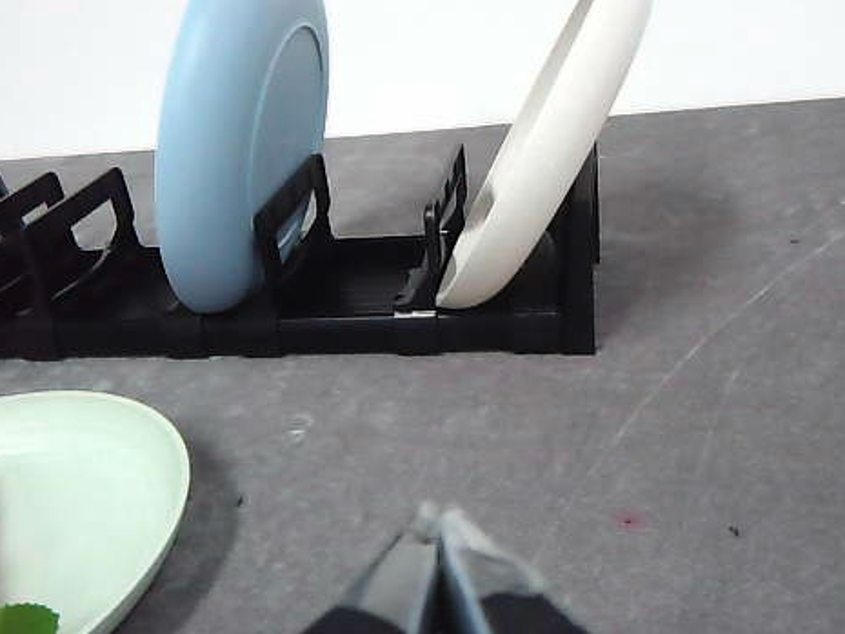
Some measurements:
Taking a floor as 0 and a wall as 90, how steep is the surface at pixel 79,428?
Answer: around 37 degrees
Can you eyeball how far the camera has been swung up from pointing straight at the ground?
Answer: around 62 degrees
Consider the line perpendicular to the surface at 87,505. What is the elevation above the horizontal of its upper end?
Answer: around 86 degrees
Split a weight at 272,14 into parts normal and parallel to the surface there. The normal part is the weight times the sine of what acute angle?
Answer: around 6 degrees
